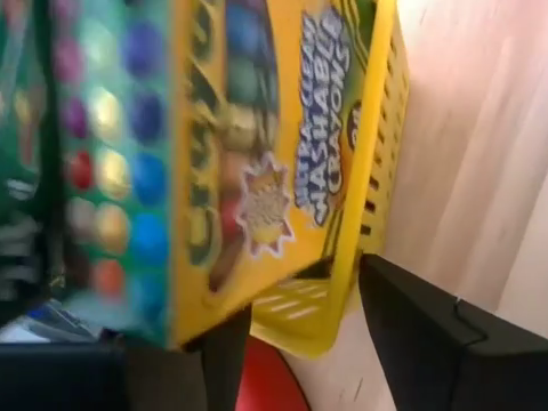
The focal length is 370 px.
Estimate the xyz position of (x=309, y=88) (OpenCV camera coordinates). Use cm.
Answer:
(0.8, -2.6, 8.3)

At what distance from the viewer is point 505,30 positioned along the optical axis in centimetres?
13.2

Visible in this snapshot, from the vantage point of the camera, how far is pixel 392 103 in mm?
116

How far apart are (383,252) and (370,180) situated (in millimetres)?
49

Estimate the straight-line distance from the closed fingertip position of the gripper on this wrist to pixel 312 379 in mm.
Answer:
71

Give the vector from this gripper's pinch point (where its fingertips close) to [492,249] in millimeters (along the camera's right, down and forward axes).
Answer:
(63, -5, 13)

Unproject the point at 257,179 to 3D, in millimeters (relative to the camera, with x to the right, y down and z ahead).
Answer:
(-3, -5, 71)

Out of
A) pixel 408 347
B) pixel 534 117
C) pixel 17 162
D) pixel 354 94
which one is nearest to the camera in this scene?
pixel 17 162

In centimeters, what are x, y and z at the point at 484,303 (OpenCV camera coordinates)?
(7.0, 3.2, 12.2)

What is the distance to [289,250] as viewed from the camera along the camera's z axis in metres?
0.084

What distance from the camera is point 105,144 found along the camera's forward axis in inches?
2.14

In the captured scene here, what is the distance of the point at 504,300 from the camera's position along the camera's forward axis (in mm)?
118

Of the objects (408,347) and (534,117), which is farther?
(534,117)

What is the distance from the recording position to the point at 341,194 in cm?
9.9

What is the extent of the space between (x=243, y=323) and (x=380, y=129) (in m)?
0.065

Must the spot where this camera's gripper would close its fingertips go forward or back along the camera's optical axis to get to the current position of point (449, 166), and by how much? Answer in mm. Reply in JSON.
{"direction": "forward", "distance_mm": 27}

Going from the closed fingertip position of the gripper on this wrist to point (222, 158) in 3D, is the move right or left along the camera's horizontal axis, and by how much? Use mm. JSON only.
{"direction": "left", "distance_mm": 19}

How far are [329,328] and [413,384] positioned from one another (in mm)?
25

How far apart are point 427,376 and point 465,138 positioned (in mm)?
96

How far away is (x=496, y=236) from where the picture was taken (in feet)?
0.403

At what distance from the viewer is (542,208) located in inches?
4.57

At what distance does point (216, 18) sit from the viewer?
0.187 ft

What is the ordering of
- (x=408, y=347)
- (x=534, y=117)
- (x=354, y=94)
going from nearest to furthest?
(x=408, y=347), (x=354, y=94), (x=534, y=117)

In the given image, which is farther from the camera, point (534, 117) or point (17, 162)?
point (534, 117)

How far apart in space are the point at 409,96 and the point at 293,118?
8.9 centimetres

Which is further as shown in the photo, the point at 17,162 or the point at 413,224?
the point at 413,224

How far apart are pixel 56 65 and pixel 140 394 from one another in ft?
0.158
